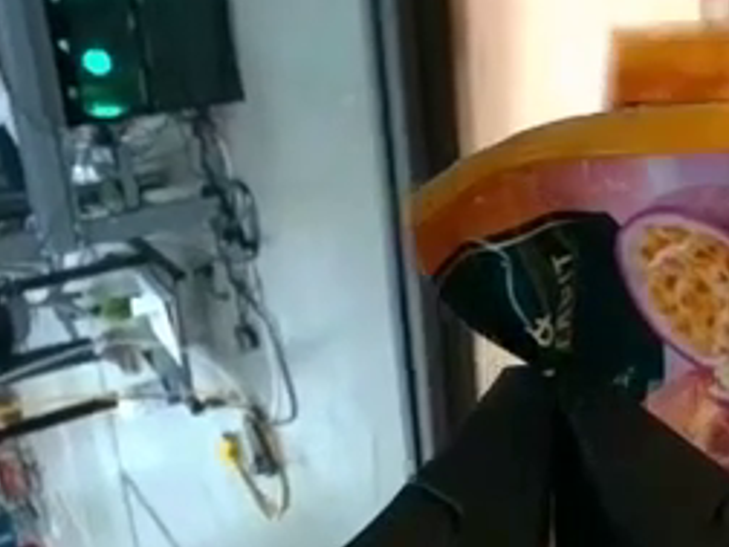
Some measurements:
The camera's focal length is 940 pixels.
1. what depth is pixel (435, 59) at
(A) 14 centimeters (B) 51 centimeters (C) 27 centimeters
C
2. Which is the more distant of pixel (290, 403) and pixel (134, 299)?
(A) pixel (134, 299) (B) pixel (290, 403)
A
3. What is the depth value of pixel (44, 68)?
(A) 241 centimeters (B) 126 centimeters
A
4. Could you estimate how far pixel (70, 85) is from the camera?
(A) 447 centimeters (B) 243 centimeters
B
